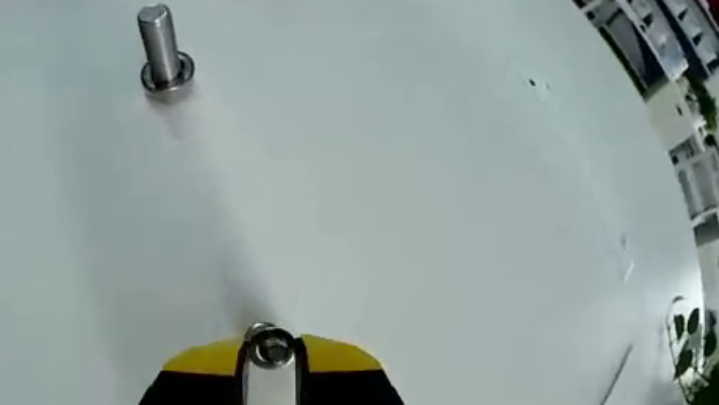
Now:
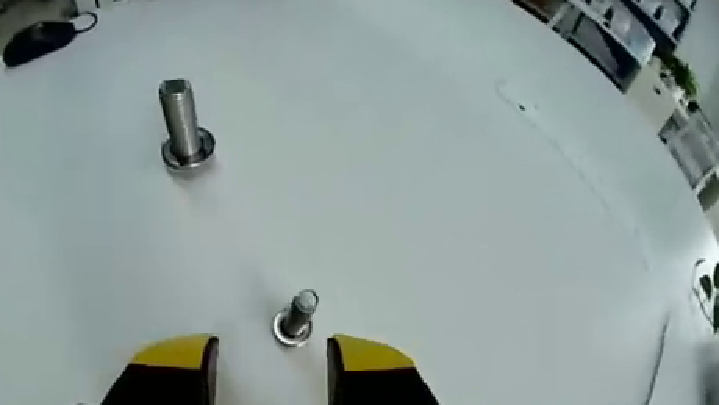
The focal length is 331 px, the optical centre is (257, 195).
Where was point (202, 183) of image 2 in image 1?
[178, 108]
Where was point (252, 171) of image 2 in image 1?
[230, 100]
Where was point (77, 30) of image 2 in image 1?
out of view
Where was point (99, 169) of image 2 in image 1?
[82, 88]
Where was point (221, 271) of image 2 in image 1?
[183, 197]
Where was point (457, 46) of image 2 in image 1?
[476, 5]
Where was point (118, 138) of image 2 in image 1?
[104, 57]
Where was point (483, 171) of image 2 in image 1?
[474, 138]
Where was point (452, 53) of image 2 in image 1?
[469, 12]
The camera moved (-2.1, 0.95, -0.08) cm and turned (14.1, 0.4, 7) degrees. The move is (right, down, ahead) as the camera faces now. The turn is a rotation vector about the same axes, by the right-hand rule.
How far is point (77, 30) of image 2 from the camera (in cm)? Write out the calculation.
In image 1: out of view, so can't triangulate
Depth by eye ≈ 36.8 cm
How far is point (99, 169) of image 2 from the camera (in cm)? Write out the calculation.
In image 1: (82, 88)
Lens distortion: too large to triangulate
Depth by eye ≈ 22.9 cm
